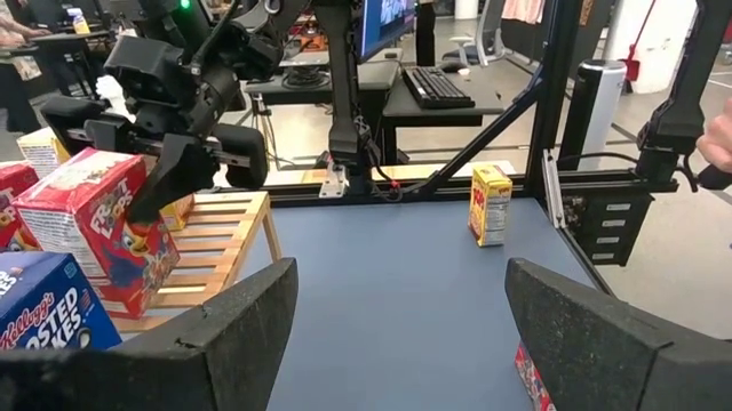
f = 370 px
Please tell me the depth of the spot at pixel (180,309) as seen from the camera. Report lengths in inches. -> 12.9
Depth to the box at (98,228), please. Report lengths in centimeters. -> 24.9
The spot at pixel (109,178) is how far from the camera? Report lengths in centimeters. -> 25.3
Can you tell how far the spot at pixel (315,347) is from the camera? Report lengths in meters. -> 0.483
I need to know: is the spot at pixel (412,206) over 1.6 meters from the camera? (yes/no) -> no
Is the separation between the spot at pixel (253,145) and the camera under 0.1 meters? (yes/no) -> no
